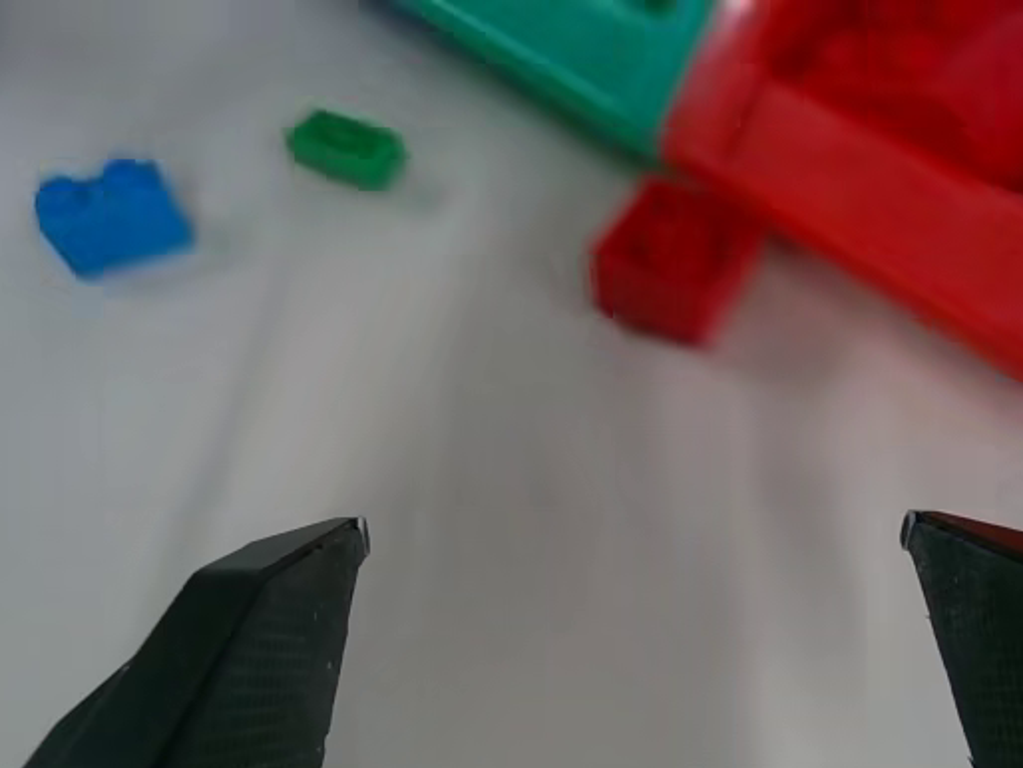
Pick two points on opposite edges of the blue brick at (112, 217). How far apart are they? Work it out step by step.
Real size ≈ 2.3 cm
Opposite edges: (100, 176), (126, 263)
Size in pixels = sqrt((126 - 100)^2 + (263 - 176)^2) = 91 px
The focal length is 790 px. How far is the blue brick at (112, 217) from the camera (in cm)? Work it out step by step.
Depth = focal length * real size / size in pixels = 790 * 2.3 / 91 = 20.0 cm
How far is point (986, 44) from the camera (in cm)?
16.8
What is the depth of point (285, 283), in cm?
21.9
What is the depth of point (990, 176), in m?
0.160
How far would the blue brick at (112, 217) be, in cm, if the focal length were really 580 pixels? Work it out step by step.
Depth = focal length * real size / size in pixels = 580 * 2.3 / 91 = 14.7 cm
